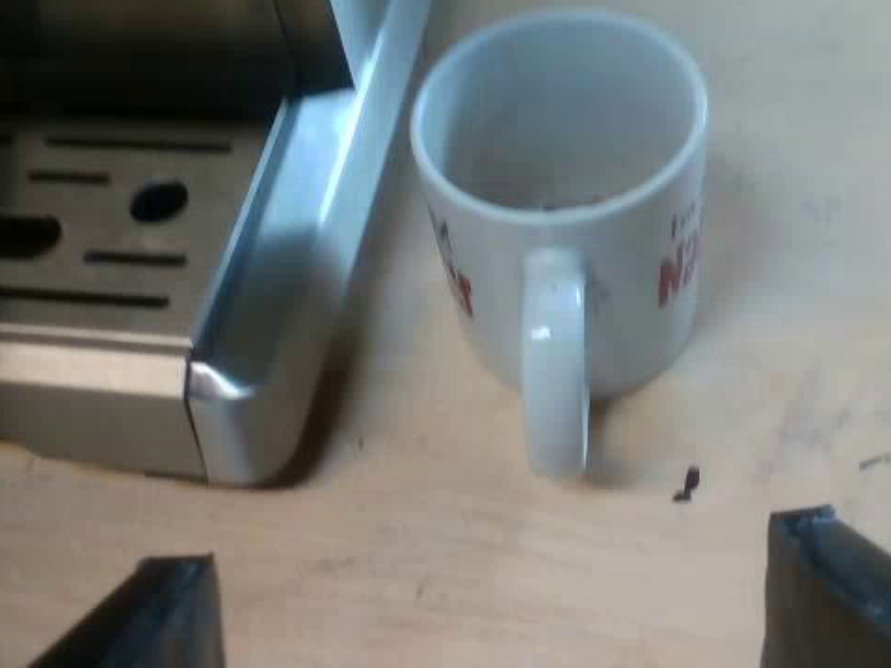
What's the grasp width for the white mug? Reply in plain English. About 7.8 cm, judging by the image.
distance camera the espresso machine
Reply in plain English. Close to 37.9 cm.
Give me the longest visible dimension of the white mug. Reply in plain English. Roughly 13.5 cm.
